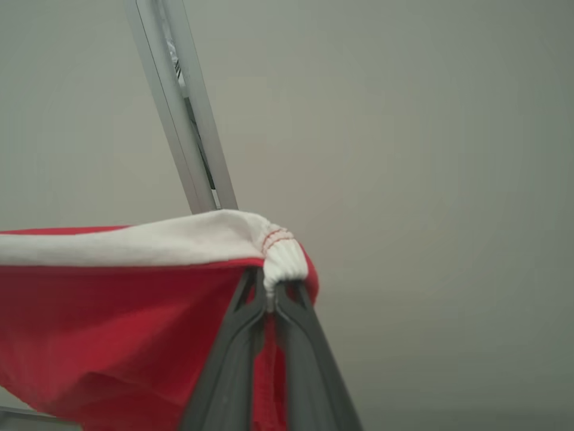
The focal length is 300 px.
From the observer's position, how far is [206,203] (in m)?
0.384

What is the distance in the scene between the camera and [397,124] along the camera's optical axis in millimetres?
340

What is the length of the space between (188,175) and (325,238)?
0.195 metres

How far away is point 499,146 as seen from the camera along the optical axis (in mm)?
346

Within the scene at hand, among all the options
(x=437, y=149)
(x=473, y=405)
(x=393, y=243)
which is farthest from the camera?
(x=473, y=405)

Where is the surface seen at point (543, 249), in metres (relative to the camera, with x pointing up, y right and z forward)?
(-0.042, 0.315, 0.372)

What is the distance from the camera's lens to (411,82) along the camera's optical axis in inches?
12.93

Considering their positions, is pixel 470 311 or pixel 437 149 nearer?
pixel 437 149

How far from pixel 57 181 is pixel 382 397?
1.994ft

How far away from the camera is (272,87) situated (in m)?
0.338

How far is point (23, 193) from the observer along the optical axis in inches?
16.30

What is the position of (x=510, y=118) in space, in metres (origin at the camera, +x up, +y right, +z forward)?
(0.105, 0.241, 0.337)

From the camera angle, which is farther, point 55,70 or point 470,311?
point 470,311

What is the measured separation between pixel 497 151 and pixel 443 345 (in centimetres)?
27.2

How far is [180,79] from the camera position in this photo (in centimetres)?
34.1

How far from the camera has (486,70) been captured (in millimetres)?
327

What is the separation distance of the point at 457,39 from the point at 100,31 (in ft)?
1.281

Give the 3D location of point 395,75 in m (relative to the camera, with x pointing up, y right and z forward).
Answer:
(0.146, 0.113, 0.327)

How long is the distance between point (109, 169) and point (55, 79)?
0.124m

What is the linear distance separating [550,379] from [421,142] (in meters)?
0.403

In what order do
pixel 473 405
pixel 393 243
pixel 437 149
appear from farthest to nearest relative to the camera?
pixel 473 405 → pixel 393 243 → pixel 437 149

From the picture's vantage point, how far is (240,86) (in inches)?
13.39
